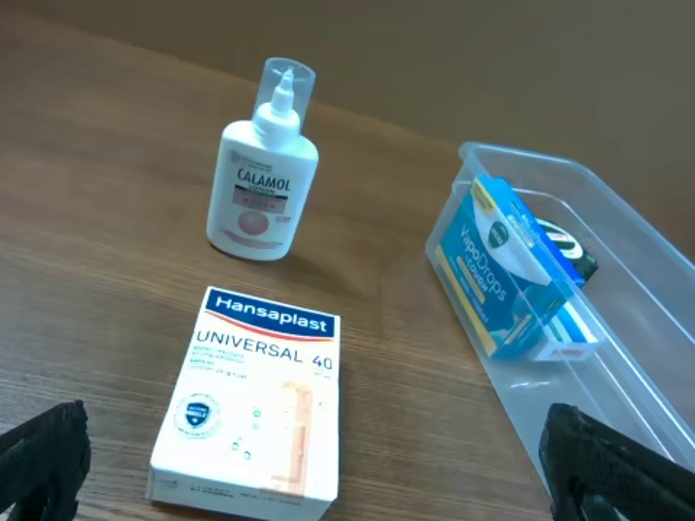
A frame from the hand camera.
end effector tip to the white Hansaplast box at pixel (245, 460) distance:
12 centimetres
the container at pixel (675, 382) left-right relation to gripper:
right
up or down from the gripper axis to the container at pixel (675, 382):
down
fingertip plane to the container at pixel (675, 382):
17 centimetres
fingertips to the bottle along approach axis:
21 centimetres
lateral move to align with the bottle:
3 centimetres left
